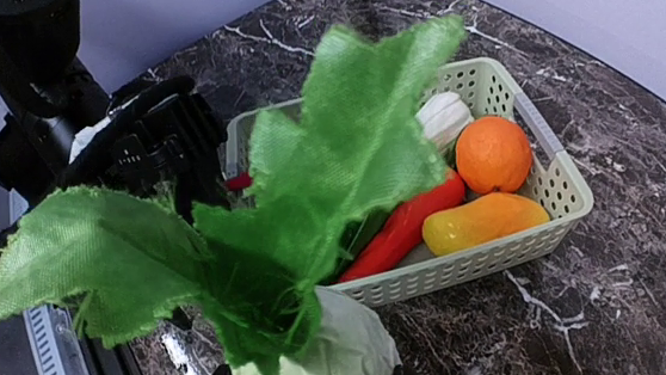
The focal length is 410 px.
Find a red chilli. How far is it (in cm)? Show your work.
Position in the image: (404, 231)
Edge pixels: (389, 218), (415, 246)
Apparent size = √((415 - 389)² + (246 - 218)²) = 38 px
Real size ≈ 3.5 cm
Distance from the camera = focal length × real size / apparent size = 410 × 3.5 / 38 = 37.8 cm
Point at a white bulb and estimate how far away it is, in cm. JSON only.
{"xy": [443, 117], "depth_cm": 38.9}
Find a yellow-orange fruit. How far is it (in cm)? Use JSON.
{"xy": [481, 222], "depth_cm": 31.6}
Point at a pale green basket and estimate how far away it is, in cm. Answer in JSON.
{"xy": [579, 203], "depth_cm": 28.7}
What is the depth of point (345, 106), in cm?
6.1
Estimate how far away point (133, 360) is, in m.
0.353
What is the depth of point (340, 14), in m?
0.658
